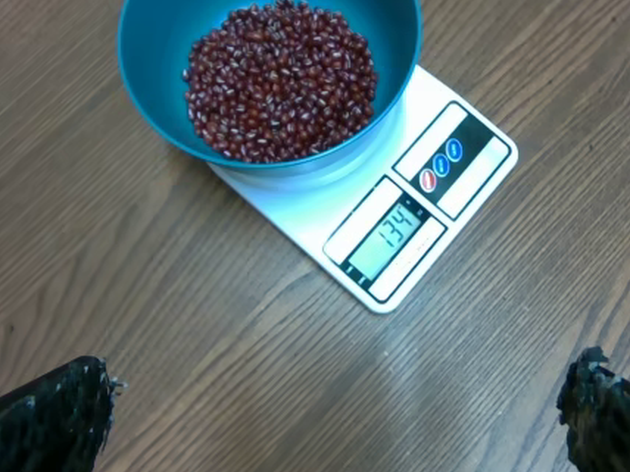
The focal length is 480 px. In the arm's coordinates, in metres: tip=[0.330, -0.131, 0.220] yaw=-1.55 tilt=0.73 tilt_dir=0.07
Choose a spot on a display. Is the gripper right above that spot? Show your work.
Display: pixel (389, 237)
Spot straight below the gripper: (355, 361)
Gap right in the picture ≈ 0.022 m
Gap up in the picture ≈ 0.079 m
Picture right, in the arm's axes = (cos(yaw), sin(yaw)) = (cos(-1.55), sin(-1.55)) = (0.021, -1.000)
Picture up, in the arm's axes = (-sin(yaw), cos(yaw)) = (1.000, 0.021)
Move = gap right · picture right + gap up · picture up = 0.022 · (0.021, -1.000) + 0.079 · (1.000, 0.021) = (0.079, -0.020) m
Goal = tip + move = (0.330, -0.131) + (0.079, -0.020) = (0.409, -0.151) m
Length of the move = √(0.079² + (-0.020)²) = 0.081 m
Lined up (within 0.02 m)? 0.081 ≥ 0.02, so no
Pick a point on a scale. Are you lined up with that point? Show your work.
Scale: pixel (376, 212)
Spot straight below the gripper: (355, 361)
Gap right in the picture ≈ 0.013 m
Gap up in the picture ≈ 0.095 m
Picture right, in the arm's axes = (cos(yaw), sin(yaw)) = (cos(-1.55), sin(-1.55)) = (0.021, -1.000)
Picture up, in the arm's axes = (-sin(yaw), cos(yaw)) = (1.000, 0.021)
Move = gap right · picture right + gap up · picture up = 0.013 · (0.021, -1.000) + 0.095 · (1.000, 0.021) = (0.095, -0.011) m
Goal = tip + move = (0.330, -0.131) + (0.095, -0.011) = (0.425, -0.142) m
Length of the move = √(0.095² + (-0.011)²) = 0.096 m
Lined up (within 0.02 m)? 0.096 ≥ 0.02, so no
